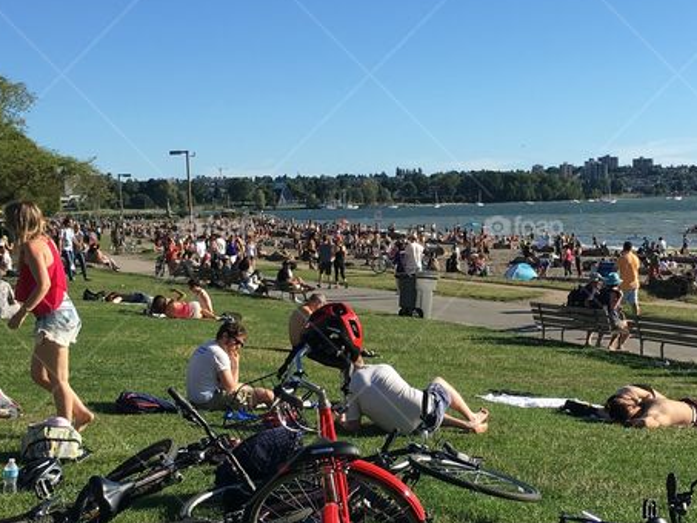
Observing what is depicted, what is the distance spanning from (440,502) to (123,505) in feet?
9.05

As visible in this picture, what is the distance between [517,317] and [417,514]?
2046 cm

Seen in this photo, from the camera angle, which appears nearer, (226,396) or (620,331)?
(226,396)

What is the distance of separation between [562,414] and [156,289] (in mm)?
19977

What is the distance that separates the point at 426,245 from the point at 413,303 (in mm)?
41344

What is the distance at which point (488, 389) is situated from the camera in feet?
43.6

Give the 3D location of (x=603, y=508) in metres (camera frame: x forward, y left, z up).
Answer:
(6.80, -1.77, -1.73)

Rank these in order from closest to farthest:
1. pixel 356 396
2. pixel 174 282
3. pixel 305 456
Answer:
pixel 305 456
pixel 356 396
pixel 174 282

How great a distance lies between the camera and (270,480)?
487 cm

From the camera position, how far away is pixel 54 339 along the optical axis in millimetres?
8928

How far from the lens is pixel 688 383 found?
14.9 metres

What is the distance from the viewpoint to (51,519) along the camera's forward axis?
183 inches

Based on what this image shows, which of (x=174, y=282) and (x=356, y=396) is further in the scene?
(x=174, y=282)

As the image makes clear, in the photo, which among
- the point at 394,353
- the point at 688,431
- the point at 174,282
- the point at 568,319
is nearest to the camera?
the point at 688,431

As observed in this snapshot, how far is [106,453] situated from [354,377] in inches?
81.4

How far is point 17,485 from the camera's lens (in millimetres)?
7126

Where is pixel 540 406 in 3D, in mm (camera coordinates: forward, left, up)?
(11759, -2282, -1732)

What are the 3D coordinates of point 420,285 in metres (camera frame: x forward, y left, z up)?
(23.65, -1.71, -0.57)

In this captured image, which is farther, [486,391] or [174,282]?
[174,282]

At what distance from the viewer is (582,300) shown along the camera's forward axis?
21.3 meters

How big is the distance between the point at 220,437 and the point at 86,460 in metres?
3.11

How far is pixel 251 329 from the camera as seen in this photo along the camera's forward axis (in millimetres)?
19223

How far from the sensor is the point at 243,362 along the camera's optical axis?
47.7 ft
